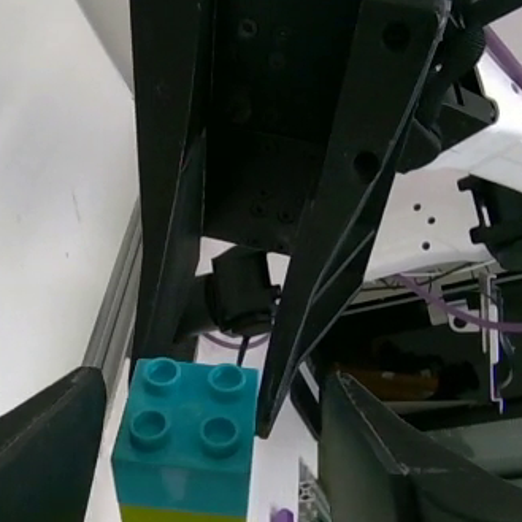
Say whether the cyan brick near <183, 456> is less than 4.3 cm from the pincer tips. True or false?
true
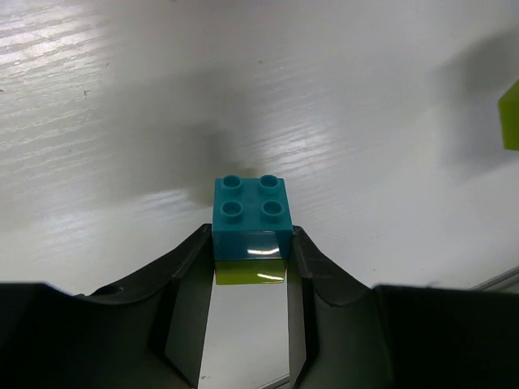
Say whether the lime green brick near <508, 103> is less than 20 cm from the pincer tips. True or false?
true
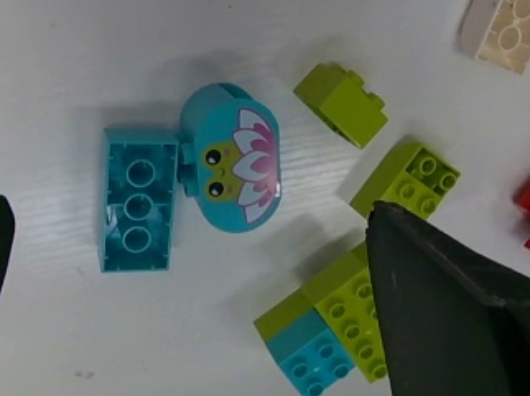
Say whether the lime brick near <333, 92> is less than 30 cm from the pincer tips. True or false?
true
